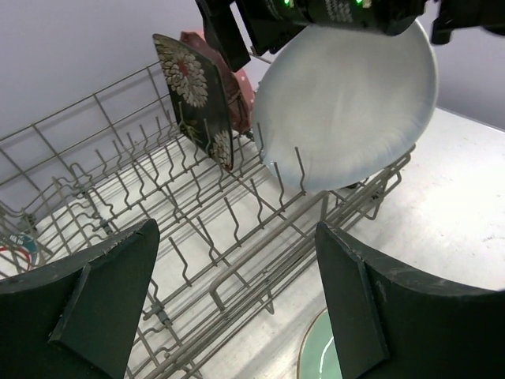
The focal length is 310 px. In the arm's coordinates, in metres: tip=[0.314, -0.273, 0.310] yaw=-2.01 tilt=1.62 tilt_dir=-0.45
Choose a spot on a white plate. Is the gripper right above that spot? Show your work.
White plate: pixel (348, 110)
Going straight down, the gripper lands at: (275, 372)
Gap right in the image ≈ 0.117 m
Gap up in the image ≈ 0.246 m
Image right, in the arm's axes = (cos(yaw), sin(yaw)) = (cos(-2.01), sin(-2.01)) = (-0.425, -0.905)
Image up, in the arm's axes = (-sin(yaw), cos(yaw)) = (0.905, -0.425)
Move = gap right × image right + gap up × image up = 0.117 × (-0.425, -0.905) + 0.246 × (0.905, -0.425) = (0.173, -0.210) m
New position = tip + move = (0.314, -0.273) + (0.173, -0.210) = (0.487, -0.483) m
Distance to move = √(0.173² + (-0.210)²) = 0.272 m
Lined up (within 0.02 m)? 0.272 ≥ 0.02, so no
